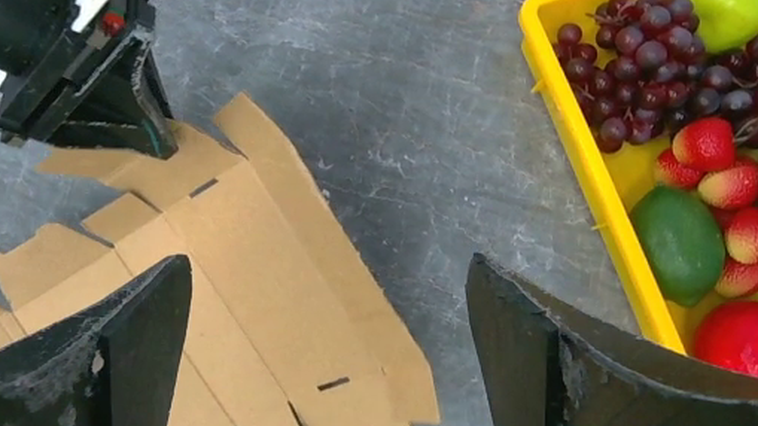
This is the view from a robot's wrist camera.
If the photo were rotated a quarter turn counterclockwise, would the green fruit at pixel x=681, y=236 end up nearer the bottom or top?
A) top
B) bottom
A
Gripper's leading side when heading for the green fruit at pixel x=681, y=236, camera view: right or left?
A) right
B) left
A
